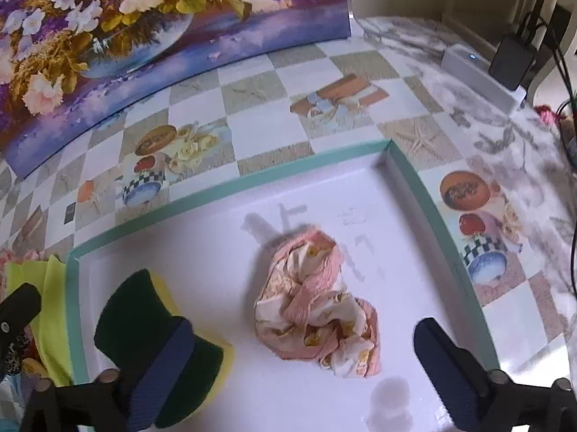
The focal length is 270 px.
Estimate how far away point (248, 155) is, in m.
0.232
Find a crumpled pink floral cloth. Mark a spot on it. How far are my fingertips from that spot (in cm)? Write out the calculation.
Where the fingertips would meet: pixel (302, 314), depth ≈ 12.9 cm
Crumpled pink floral cloth: pixel (318, 309), depth ≈ 14.7 cm
Ahead = object depth − fingertip depth = 14.7 − 12.9 = 1.8 cm
Right of the fingertips ≈ 0.9 cm
Down from the fingertips ≈ 0.2 cm
Straight-line distance = √(ahead² + right² + down²) = √(1.8² + 0.9² + 0.2²) = 2.0 cm
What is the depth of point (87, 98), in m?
0.253
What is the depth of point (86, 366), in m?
0.154
